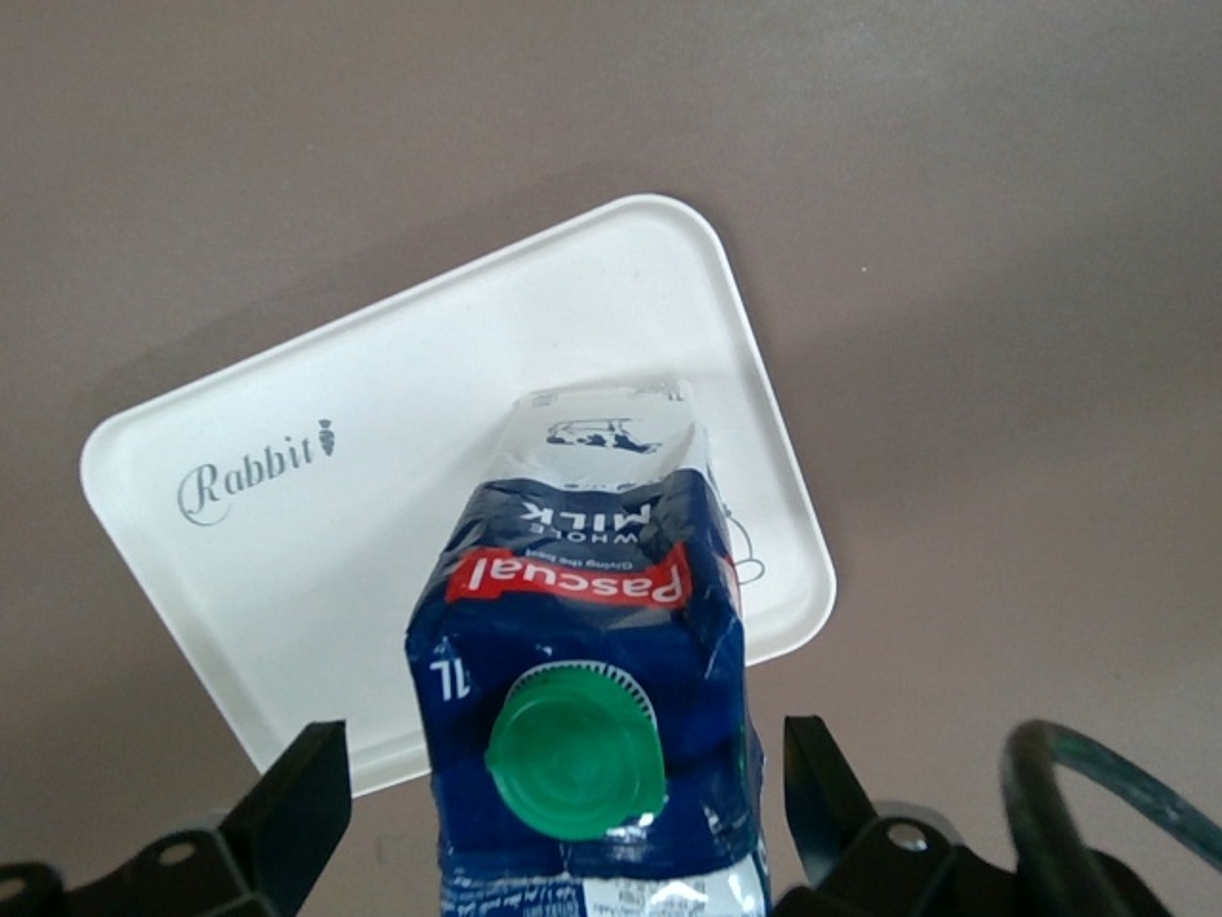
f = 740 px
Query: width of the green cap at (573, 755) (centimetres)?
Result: 3.3 centimetres
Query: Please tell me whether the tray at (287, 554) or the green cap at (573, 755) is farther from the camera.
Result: the tray
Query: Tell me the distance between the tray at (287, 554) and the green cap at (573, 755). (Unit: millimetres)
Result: 255 millimetres
